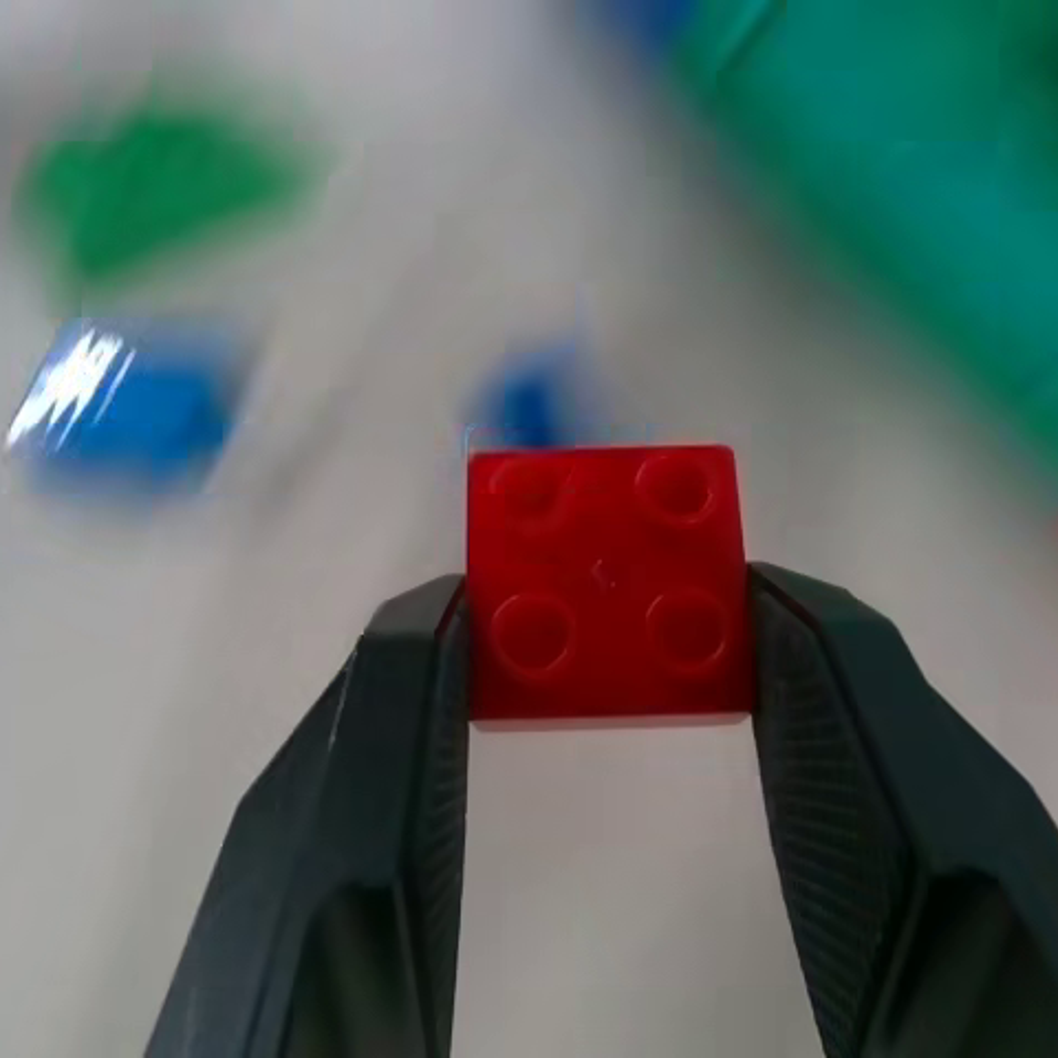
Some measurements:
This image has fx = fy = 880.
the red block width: 29 mm
